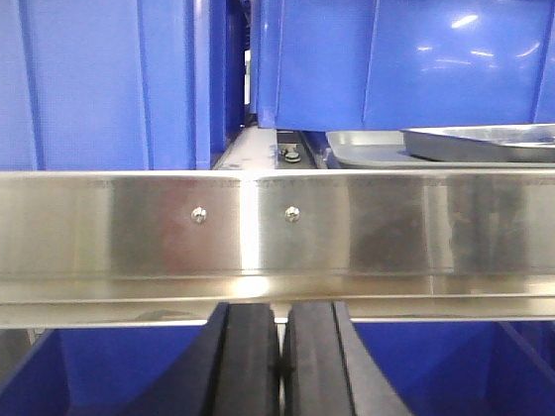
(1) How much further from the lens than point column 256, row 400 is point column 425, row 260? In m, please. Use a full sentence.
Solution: The depth gap between point column 256, row 400 and the farther point column 425, row 260 is 0.230 metres.
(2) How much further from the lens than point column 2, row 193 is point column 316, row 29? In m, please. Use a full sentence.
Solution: The depth gap between point column 2, row 193 and the farther point column 316, row 29 is 0.202 metres.
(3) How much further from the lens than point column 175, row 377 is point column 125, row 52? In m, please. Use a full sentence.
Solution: The depth gap between point column 175, row 377 and the farther point column 125, row 52 is 0.225 metres.
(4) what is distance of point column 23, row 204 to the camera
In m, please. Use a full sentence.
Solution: The picture puts point column 23, row 204 at a depth of 0.291 metres.
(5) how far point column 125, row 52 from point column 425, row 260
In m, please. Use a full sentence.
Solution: Point column 125, row 52 and point column 425, row 260 are 0.231 metres apart.
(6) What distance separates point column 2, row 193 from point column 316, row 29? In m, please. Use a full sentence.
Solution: The Euclidean distance from point column 2, row 193 to point column 316, row 29 measures 0.334 metres.
